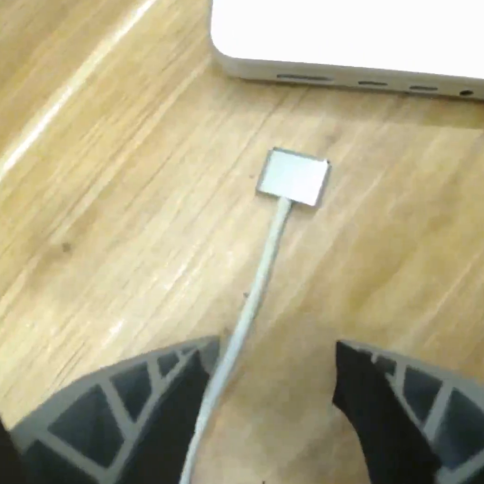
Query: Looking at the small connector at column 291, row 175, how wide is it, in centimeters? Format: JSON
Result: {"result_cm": 1.8}
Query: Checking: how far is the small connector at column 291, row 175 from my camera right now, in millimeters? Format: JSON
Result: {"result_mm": 123}
